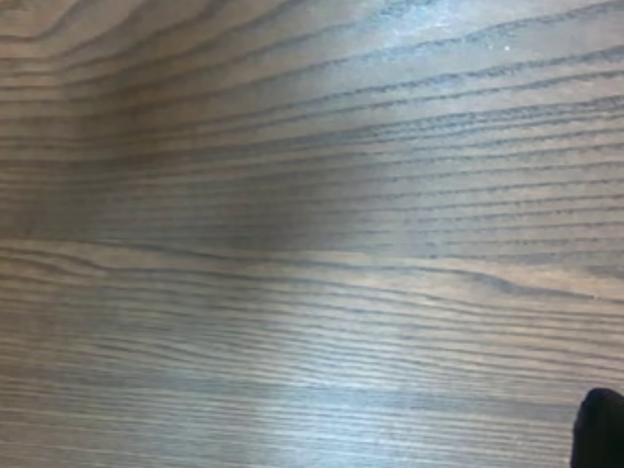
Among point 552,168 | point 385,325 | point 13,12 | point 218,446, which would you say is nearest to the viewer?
point 13,12

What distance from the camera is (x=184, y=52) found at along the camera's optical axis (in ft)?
0.859

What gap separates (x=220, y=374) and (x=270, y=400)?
30 mm

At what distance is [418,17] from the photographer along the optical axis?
0.261m

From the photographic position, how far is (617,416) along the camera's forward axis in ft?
0.282

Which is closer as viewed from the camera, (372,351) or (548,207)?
(548,207)

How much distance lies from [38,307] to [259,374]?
11.8 centimetres

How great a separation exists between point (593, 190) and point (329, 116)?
12.4cm

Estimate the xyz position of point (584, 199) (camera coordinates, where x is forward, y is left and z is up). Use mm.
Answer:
(288, -123, 16)

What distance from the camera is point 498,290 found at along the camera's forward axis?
30.0cm

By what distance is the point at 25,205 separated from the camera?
0.922ft

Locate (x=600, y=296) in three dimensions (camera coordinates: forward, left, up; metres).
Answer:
(0.302, -0.136, -0.029)

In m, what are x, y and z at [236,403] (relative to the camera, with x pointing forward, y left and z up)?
(0.317, 0.040, -0.088)

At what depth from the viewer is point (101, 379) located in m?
0.311

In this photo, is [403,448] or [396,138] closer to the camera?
[396,138]

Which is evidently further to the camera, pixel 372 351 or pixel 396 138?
pixel 372 351

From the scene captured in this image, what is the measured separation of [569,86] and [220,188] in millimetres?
161

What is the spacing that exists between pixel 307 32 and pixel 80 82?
105 mm

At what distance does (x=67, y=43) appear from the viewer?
0.848 ft

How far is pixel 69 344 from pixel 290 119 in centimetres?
16.2

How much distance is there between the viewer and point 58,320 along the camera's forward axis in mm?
300

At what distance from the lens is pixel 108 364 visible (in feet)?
1.011

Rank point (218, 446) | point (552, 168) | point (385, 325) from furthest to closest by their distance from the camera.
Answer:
1. point (218, 446)
2. point (385, 325)
3. point (552, 168)
